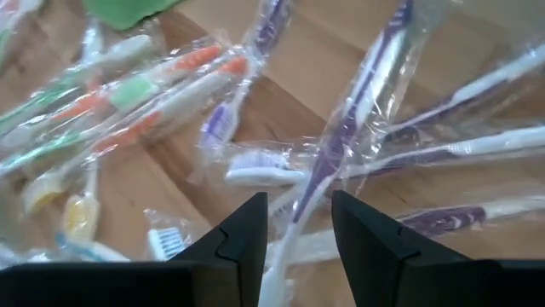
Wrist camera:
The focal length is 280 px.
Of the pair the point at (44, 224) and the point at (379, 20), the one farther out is the point at (44, 224).
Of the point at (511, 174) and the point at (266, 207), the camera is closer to the point at (266, 207).
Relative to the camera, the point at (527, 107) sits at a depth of 12.2 cm.
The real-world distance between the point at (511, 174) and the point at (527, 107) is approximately 3.1 cm.
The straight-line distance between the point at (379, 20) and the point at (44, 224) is 25.4 cm.
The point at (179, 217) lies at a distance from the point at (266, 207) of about 9.1 cm.
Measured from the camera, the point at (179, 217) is 16.3 cm away.
